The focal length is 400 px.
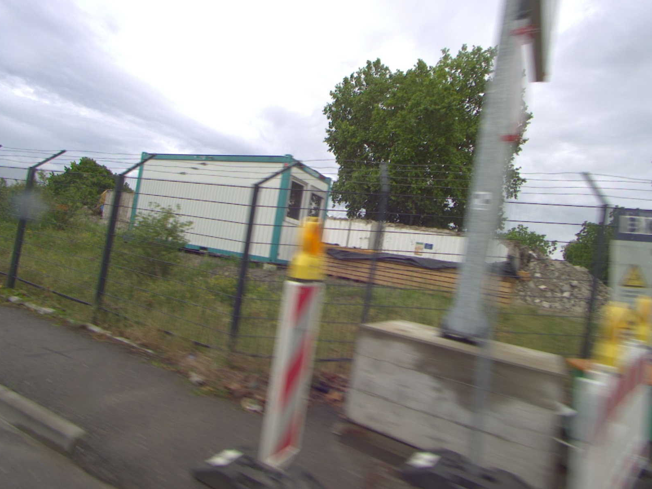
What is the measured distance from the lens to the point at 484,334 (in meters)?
3.36

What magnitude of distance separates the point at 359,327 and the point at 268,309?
1.62 metres

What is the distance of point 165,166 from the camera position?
12971 millimetres

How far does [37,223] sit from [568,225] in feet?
54.8

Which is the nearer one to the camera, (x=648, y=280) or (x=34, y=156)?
(x=648, y=280)

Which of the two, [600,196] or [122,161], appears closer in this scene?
[600,196]

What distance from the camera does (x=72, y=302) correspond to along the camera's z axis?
5881 millimetres

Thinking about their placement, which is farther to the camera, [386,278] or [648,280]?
[386,278]

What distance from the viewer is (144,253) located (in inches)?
298

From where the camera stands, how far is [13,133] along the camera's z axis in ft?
26.9

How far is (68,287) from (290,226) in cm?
560

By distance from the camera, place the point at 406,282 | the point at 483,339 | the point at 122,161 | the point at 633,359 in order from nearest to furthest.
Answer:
1. the point at 633,359
2. the point at 483,339
3. the point at 122,161
4. the point at 406,282

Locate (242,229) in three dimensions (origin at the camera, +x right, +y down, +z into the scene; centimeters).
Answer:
(-235, -41, 1120)

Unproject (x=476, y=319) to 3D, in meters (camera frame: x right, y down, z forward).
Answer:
(1.26, 0.60, 3.35)

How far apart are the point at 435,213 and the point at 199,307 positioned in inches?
1490

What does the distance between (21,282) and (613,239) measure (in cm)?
906

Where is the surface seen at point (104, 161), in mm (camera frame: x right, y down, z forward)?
(-3566, -1275, 6458)

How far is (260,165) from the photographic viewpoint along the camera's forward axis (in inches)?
438

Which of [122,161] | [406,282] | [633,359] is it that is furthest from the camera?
[406,282]

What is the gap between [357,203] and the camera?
3961 cm

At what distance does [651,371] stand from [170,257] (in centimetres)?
758

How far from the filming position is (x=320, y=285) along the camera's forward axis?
93.4 inches

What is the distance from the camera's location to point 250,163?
11270 mm
